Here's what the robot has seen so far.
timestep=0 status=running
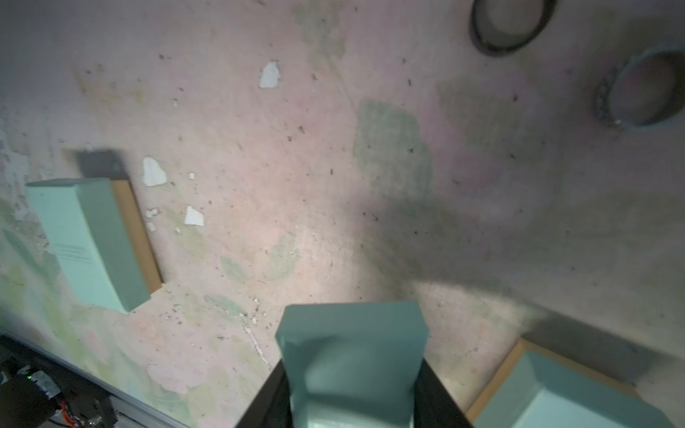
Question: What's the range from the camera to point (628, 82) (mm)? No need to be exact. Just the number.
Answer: 77

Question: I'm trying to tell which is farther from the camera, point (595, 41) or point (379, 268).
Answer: point (379, 268)

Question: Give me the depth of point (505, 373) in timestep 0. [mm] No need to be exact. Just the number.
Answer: 115

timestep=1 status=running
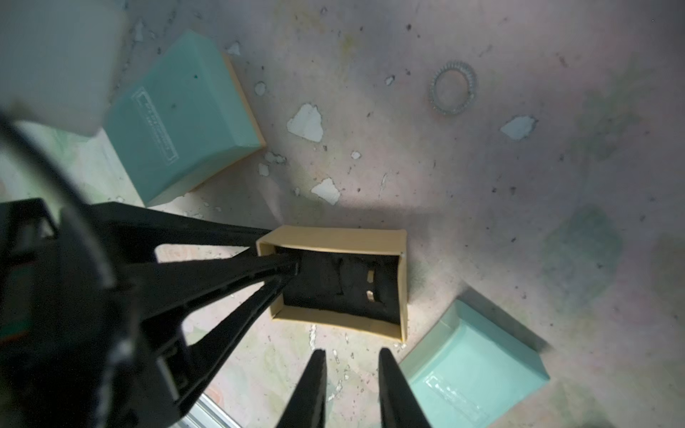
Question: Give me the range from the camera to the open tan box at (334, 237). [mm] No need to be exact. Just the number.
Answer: 134

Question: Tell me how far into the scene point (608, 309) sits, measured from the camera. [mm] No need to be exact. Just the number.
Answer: 117

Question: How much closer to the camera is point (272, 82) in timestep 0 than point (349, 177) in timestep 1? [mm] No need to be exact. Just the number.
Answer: 24

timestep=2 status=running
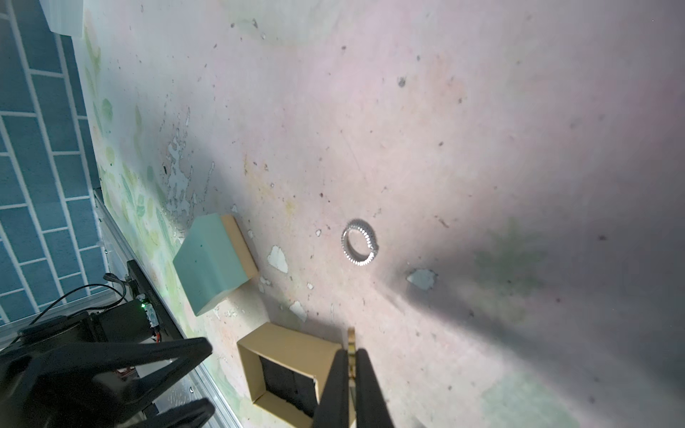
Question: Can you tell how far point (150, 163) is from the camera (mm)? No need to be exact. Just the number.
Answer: 273

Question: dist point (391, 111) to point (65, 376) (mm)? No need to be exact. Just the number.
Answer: 207

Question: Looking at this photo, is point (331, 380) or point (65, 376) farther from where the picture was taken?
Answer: point (65, 376)

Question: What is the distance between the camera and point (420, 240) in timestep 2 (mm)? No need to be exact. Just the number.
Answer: 102

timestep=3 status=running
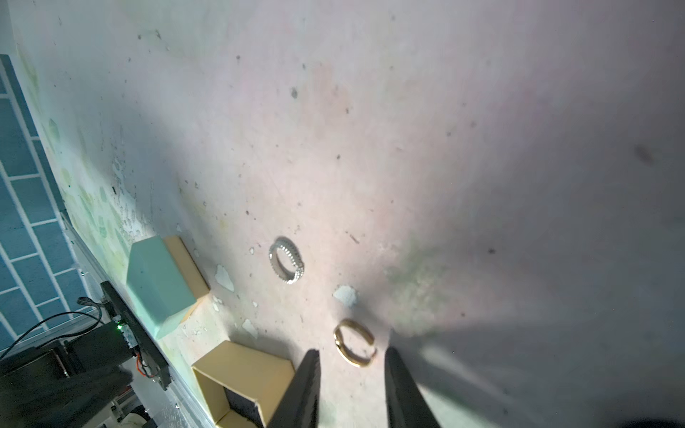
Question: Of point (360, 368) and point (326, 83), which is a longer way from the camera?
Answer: point (360, 368)

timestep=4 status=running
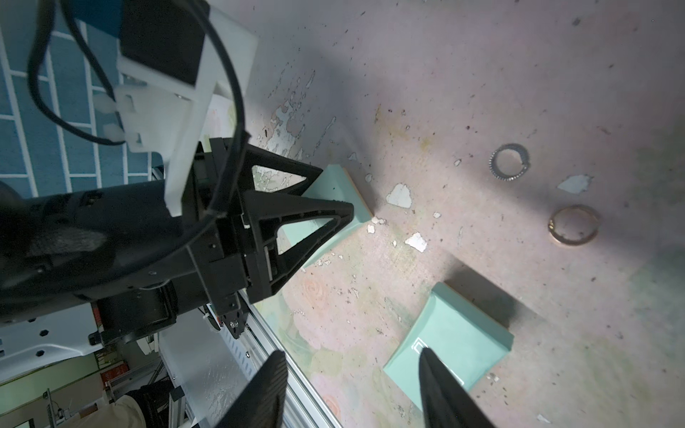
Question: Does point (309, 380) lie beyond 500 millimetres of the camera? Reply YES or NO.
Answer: NO

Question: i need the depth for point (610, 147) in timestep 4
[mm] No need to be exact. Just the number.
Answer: 119

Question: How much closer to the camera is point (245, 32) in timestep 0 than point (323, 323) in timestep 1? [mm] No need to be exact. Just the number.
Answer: 38

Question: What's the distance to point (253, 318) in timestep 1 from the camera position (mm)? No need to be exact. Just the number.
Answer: 128

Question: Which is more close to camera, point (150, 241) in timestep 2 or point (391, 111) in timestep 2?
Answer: point (391, 111) in timestep 2

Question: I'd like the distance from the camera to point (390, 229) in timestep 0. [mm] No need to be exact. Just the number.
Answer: 116

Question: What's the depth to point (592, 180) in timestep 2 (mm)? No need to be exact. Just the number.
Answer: 68

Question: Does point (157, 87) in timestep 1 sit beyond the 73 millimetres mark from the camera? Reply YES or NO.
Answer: YES

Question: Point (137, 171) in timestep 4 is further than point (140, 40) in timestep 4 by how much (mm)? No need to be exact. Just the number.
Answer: 419

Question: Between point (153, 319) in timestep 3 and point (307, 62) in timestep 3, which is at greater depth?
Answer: point (153, 319) in timestep 3

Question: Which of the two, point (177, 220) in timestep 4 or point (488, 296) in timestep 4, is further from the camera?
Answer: point (488, 296) in timestep 4

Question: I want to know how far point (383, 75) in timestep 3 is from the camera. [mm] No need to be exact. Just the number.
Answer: 68

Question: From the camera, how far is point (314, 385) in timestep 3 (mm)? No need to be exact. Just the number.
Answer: 88

